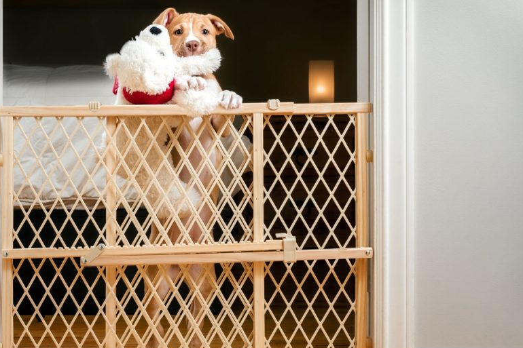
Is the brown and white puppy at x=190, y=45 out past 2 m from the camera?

no

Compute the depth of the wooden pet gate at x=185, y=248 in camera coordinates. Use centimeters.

124 cm

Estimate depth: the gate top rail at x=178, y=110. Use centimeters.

123 cm

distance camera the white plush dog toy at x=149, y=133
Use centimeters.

124 cm

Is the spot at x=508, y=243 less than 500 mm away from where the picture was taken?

no

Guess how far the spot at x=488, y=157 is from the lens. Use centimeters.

125 cm

